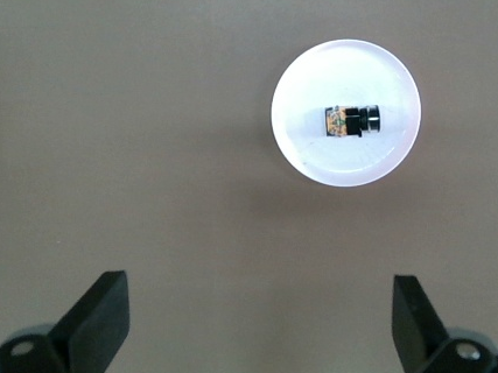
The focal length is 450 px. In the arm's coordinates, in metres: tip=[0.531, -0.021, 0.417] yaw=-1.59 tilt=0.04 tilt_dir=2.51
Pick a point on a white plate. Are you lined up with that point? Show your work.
White plate: at (339, 72)
Where the gripper would land: (289, 121)
Gap right in the picture ≈ 0.065 m
Gap up in the picture ≈ 0.061 m
Picture right, in the arm's axes = (cos(yaw), sin(yaw)) = (cos(-1.59), sin(-1.59)) = (-0.019, -1.000)
Picture up, in the arm's axes = (-sin(yaw), cos(yaw)) = (1.000, -0.019)
Move = gap right × picture right + gap up × picture up = 0.065 × (-0.019, -1.000) + 0.061 × (1.000, -0.019) = (0.060, -0.066) m
Target = tip + move = (0.531, -0.021) + (0.060, -0.066) = (0.591, -0.087) m
Distance to move = √(0.060² + (-0.066)²) = 0.089 m
Lined up (within 0.02 m)? 0.089 ≥ 0.02, so no
